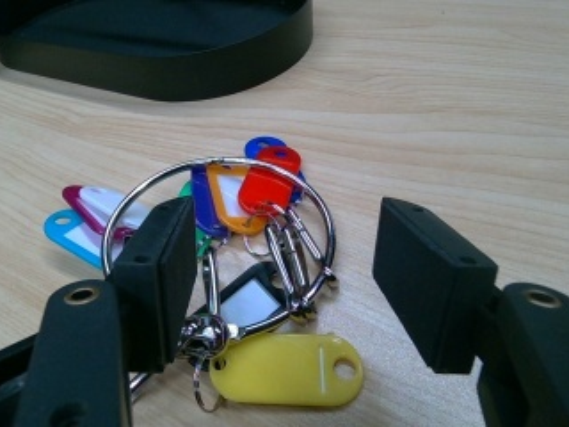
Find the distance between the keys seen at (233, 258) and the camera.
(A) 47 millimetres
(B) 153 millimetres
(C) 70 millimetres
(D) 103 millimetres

B

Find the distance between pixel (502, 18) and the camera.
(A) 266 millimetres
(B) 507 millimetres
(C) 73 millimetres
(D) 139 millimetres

A

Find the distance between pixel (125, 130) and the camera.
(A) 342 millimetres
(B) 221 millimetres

B

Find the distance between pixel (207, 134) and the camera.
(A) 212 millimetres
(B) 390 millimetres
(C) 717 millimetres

A

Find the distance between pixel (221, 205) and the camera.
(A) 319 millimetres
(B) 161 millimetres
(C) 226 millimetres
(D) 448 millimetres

B

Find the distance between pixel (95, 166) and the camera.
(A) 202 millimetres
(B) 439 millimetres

A

